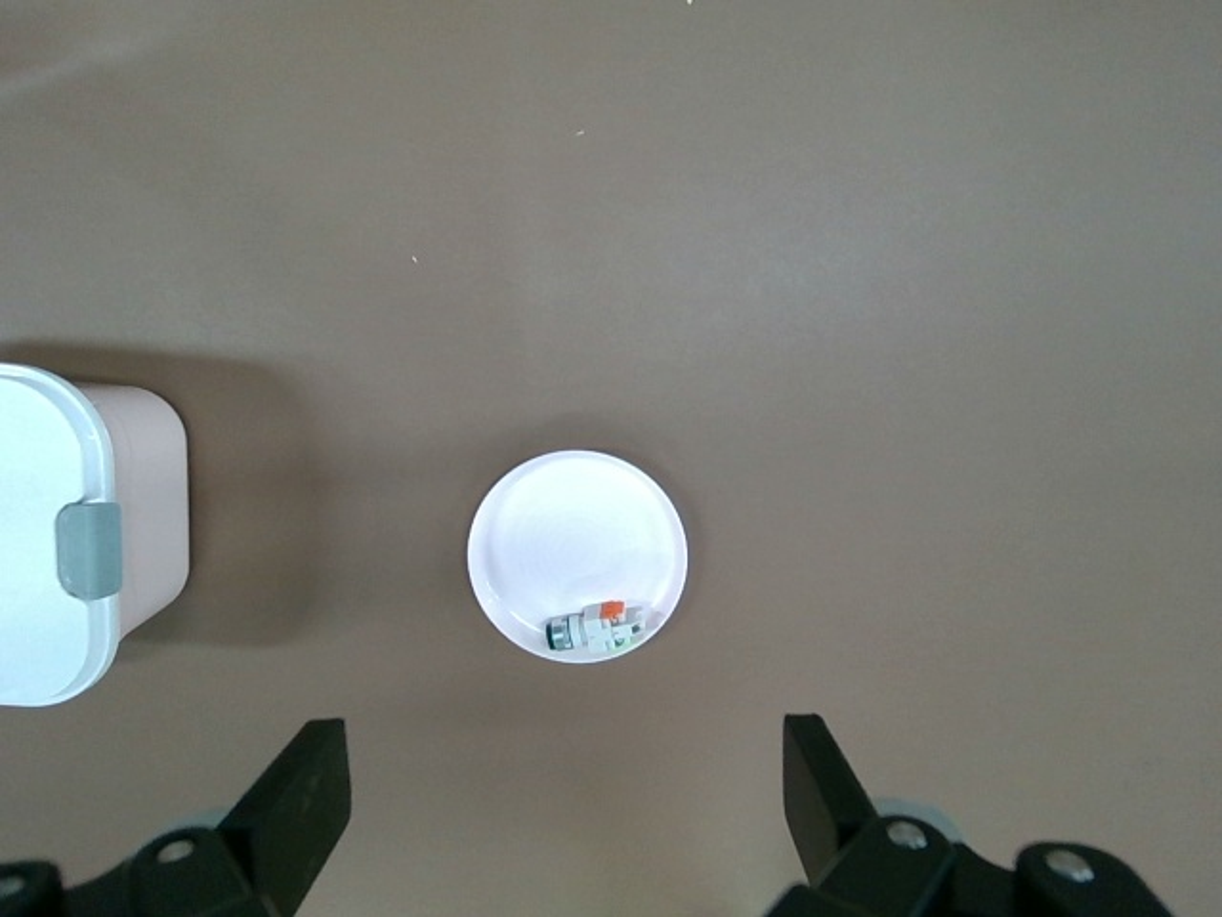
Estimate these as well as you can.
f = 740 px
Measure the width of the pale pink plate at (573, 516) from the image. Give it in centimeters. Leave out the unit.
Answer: 18.5
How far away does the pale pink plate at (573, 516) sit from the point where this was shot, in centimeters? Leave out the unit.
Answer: 62.9
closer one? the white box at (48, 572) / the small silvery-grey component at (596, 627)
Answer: white box
